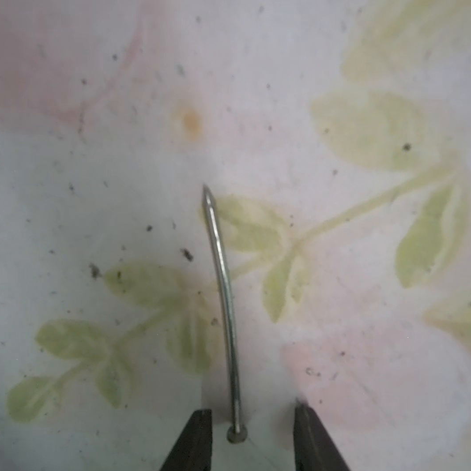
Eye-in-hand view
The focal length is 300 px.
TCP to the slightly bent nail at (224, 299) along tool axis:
1.1 centimeters
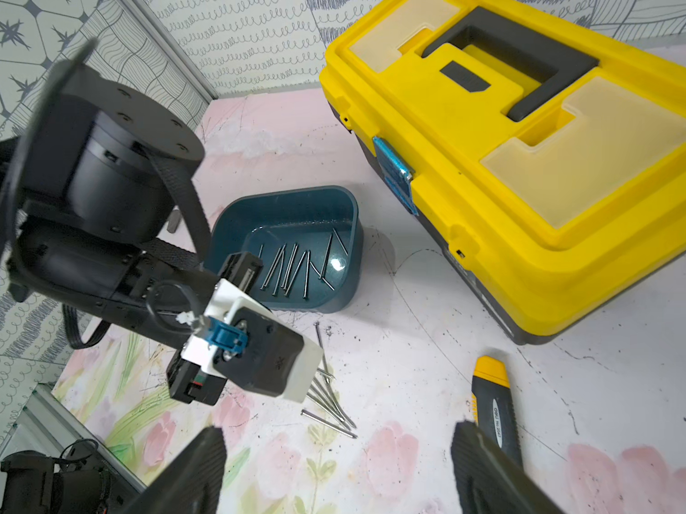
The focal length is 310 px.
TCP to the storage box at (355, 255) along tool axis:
28.6 centimeters
